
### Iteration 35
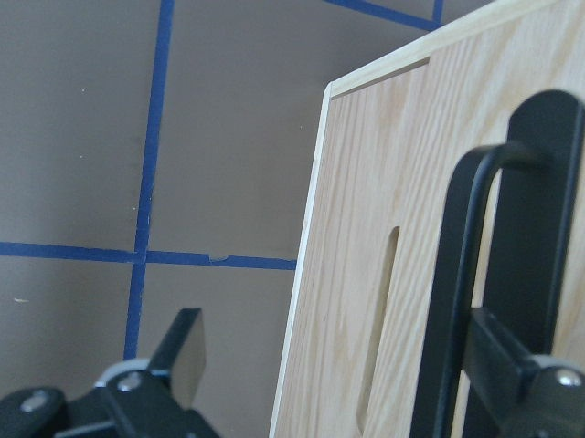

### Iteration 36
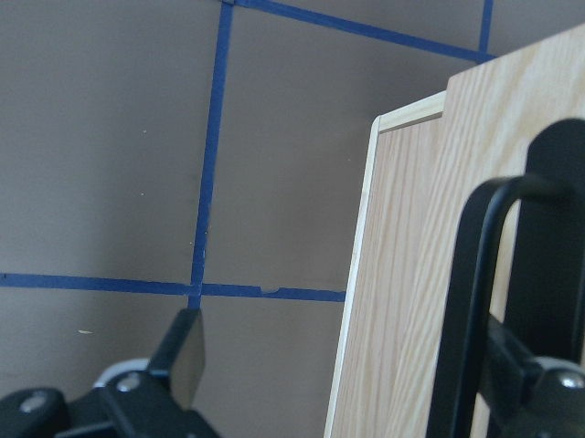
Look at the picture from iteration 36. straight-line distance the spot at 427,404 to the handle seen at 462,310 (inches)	5.2
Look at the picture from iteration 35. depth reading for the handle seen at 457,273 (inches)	5.4
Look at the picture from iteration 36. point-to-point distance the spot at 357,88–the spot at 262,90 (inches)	3.2
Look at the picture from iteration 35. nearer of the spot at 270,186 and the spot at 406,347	spot at 406,347
